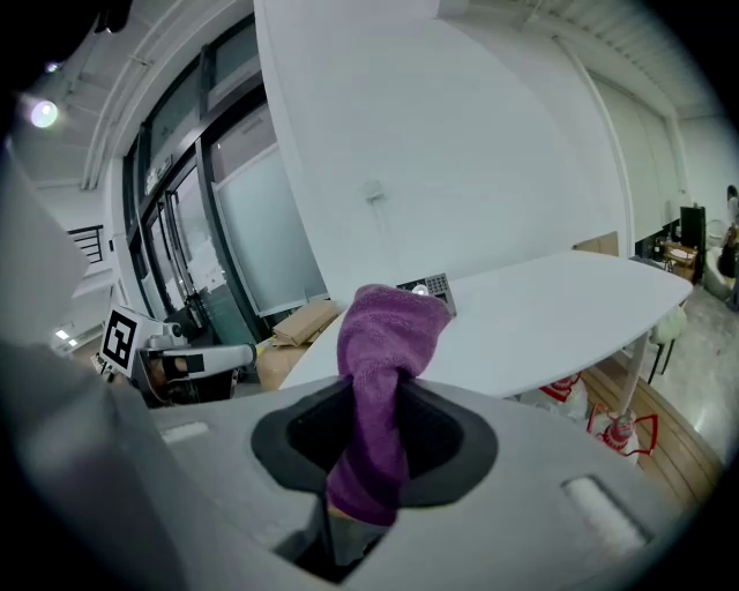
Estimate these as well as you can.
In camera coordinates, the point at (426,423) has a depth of 2.8 inches.
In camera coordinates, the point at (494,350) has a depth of 11.4 inches.
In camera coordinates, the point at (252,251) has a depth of 50.7 inches.
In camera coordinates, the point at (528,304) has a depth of 14.5 inches.
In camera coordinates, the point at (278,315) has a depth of 58.6 inches.
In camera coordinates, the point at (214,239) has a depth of 45.9 inches.
